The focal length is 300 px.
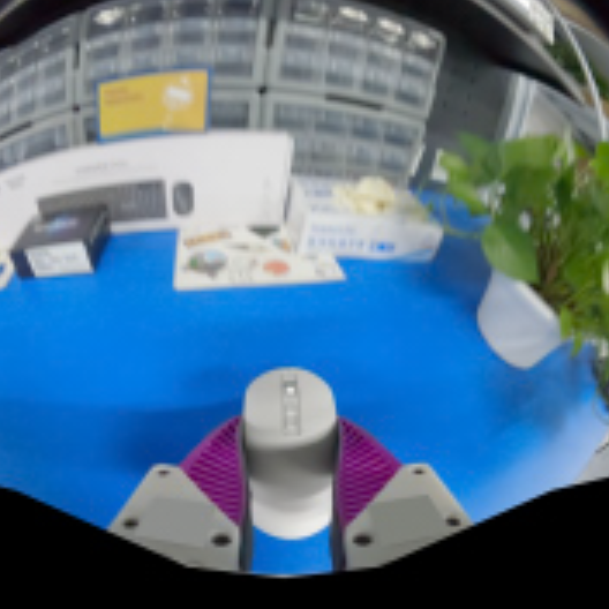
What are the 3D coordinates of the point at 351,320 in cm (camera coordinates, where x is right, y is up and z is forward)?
(5.2, -1.7, 33.4)

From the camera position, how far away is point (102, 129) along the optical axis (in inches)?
10.51

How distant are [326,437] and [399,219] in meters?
0.341

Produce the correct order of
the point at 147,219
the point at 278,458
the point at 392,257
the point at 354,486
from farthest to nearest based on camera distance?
the point at 392,257 > the point at 147,219 > the point at 278,458 > the point at 354,486

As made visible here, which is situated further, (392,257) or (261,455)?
(392,257)

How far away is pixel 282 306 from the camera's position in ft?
1.087

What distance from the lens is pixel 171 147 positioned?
1.044 ft

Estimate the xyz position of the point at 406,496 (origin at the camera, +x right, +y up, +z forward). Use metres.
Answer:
(0.035, -0.064, 0.082)

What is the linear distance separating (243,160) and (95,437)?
35.9 centimetres

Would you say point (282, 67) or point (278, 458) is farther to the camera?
point (282, 67)

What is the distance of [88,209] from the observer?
1.068 feet

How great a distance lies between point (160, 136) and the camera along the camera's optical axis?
0.304 m

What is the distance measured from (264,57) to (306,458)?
450 mm

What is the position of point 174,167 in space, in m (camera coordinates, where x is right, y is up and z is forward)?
(-0.166, 0.179, 0.340)

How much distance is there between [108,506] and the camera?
0.150 m

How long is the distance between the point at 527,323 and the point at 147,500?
369 mm

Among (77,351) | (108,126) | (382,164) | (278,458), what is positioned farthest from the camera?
(382,164)

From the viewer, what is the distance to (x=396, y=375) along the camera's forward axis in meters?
0.290

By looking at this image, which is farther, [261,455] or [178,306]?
[178,306]

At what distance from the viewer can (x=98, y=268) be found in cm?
32.3

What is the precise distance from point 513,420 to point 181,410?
0.350 meters

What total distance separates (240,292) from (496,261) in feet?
0.890

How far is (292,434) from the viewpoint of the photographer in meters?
0.123
